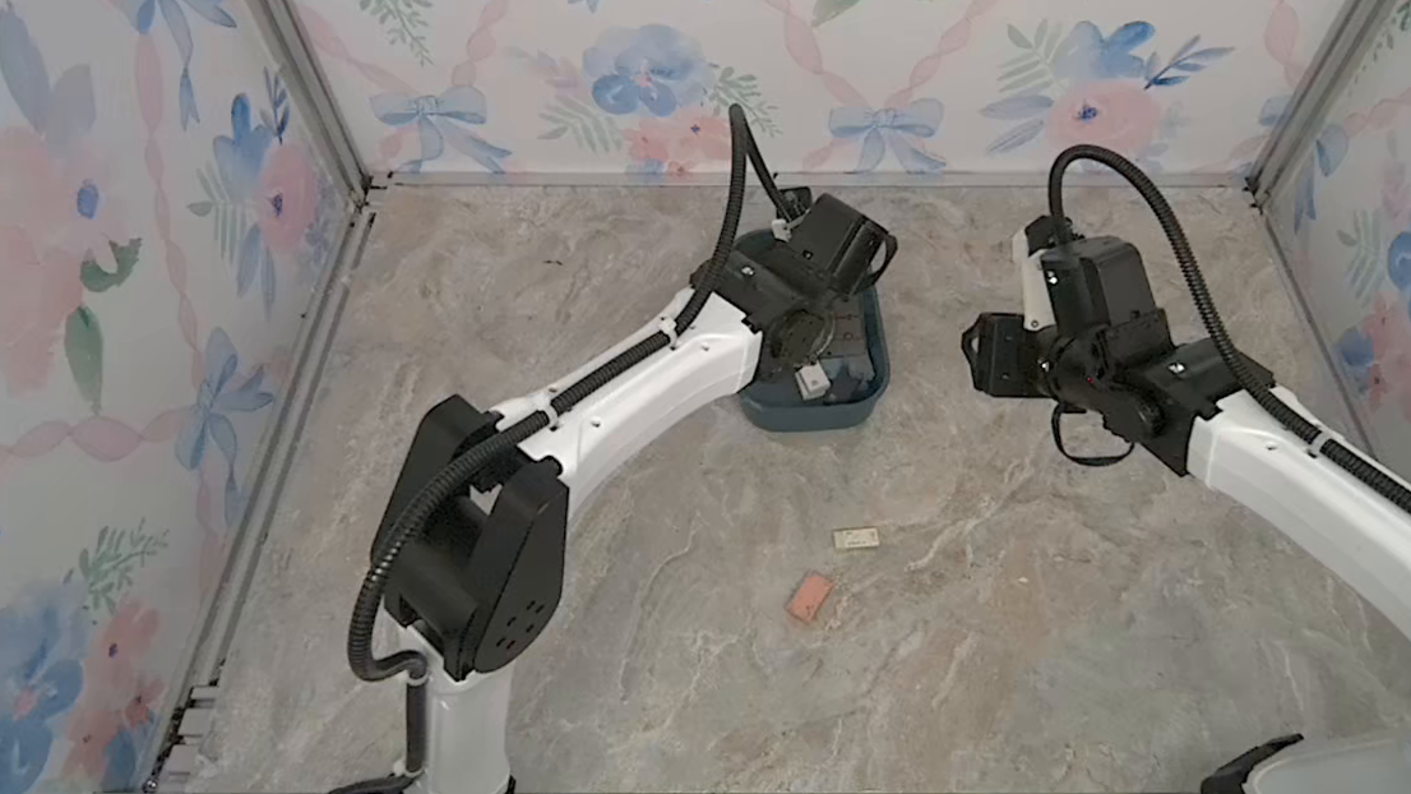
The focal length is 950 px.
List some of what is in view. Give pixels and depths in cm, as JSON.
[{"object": "pink eraser", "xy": [812, 587], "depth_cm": 88.9}]
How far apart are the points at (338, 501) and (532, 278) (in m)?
0.322
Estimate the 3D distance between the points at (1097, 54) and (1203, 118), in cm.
18.3
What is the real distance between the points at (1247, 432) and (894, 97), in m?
0.701
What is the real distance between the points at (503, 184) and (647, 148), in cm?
19.1
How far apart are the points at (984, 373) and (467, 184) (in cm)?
74.5
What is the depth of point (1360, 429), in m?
1.057
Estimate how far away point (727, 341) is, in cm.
59.9
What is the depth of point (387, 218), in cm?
119.7
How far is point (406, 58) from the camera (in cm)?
111.8
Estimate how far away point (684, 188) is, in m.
1.223
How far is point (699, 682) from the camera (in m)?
0.841
